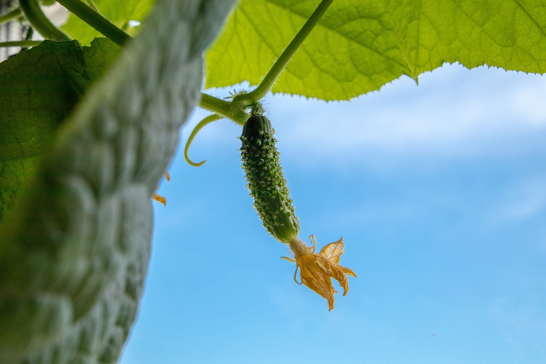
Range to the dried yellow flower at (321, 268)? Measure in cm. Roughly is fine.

About 34 cm.

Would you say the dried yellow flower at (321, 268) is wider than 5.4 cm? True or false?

False.

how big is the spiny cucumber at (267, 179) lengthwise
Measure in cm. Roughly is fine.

About 6 cm.

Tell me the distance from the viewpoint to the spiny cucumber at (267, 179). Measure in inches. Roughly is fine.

About 13 in.

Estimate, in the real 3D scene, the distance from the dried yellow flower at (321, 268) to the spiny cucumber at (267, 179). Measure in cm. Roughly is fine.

About 5 cm.

